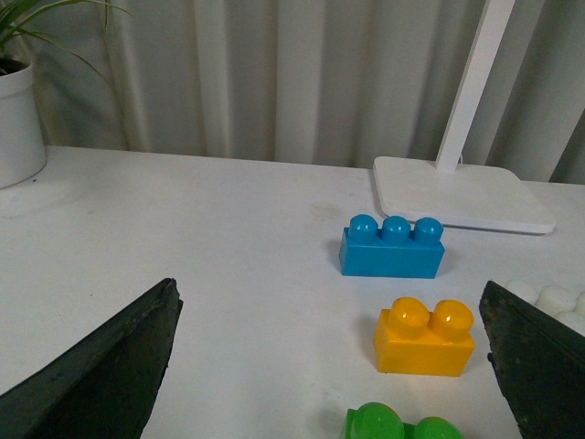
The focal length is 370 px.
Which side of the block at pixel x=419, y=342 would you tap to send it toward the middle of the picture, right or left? right
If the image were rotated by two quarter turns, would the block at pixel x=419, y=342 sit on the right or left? left
